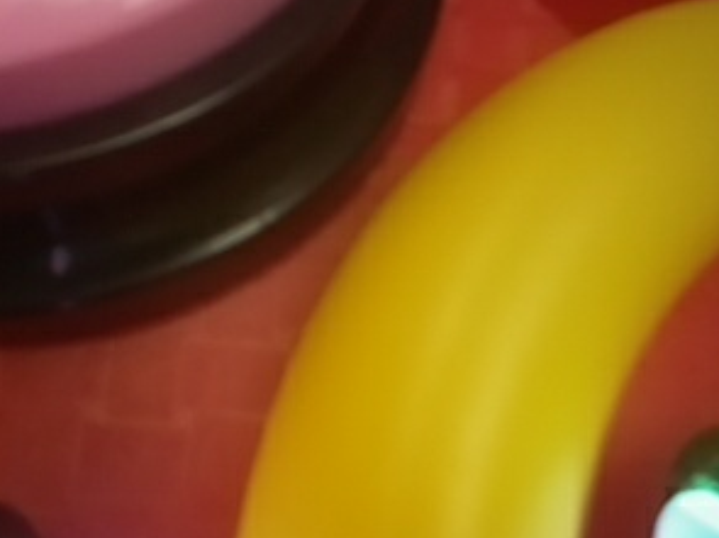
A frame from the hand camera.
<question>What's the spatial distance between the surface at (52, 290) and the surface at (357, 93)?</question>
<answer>~3.2 centimeters</answer>
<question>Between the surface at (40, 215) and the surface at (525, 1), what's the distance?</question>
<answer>~5.8 centimeters</answer>
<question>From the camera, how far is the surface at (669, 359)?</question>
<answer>~8.1 centimeters</answer>
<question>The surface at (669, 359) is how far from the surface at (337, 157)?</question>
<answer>~3.9 centimeters</answer>
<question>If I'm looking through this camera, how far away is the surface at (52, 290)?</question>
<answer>~6.7 centimeters</answer>
